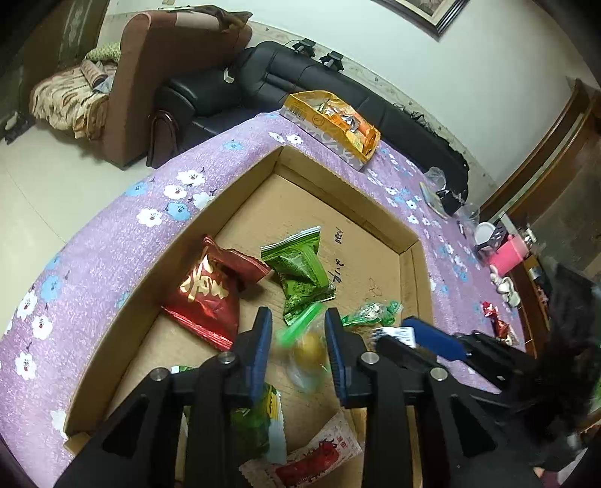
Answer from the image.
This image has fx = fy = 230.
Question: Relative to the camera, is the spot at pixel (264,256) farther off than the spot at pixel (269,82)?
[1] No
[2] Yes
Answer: [1] No

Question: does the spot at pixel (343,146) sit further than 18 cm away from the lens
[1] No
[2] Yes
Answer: [2] Yes

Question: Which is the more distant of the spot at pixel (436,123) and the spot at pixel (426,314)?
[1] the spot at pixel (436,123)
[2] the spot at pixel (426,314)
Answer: [1] the spot at pixel (436,123)

